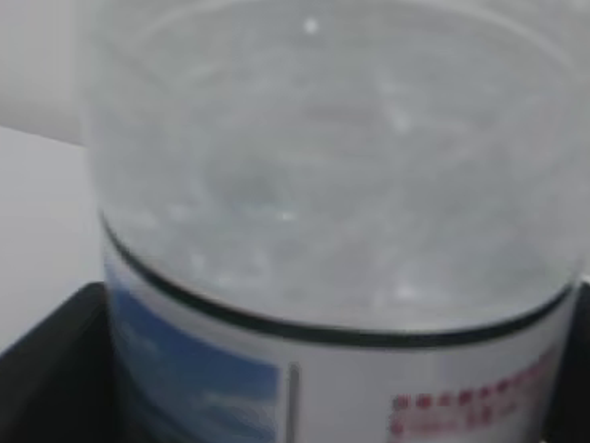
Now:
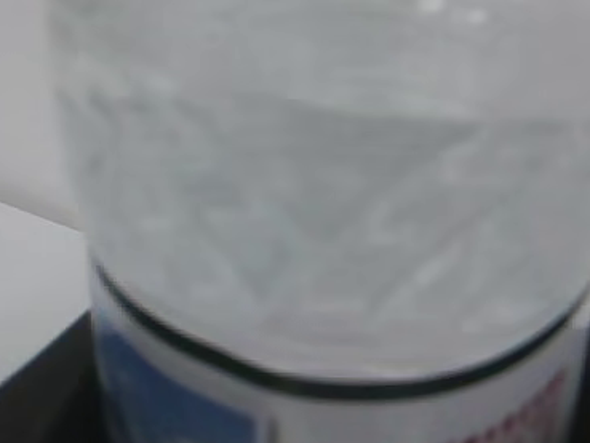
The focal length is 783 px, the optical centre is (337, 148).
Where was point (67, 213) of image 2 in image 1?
out of view
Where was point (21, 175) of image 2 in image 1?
out of view
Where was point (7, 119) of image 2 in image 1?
out of view
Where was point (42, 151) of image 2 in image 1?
out of view
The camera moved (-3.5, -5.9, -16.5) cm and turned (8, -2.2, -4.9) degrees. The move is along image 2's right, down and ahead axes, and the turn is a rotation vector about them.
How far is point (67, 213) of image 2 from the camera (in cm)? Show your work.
Same point in image 1: out of view, so can't triangulate
Depth ~ 54.9 cm
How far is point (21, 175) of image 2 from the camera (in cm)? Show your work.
Same point in image 1: out of view, so can't triangulate
Depth ~ 55.5 cm
